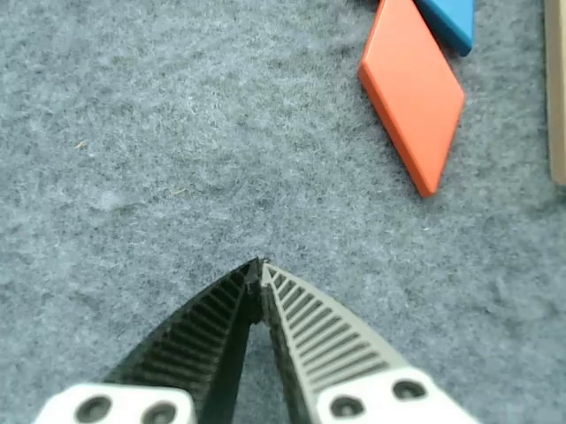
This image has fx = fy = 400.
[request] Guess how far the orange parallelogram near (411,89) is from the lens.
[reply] 13 cm
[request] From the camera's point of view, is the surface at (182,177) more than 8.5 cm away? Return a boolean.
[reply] True
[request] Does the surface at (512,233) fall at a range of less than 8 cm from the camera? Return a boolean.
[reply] False
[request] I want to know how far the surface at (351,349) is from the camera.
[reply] 9 cm
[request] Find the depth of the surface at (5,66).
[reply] 15 cm
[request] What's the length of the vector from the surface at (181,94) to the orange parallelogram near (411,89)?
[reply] 8 cm
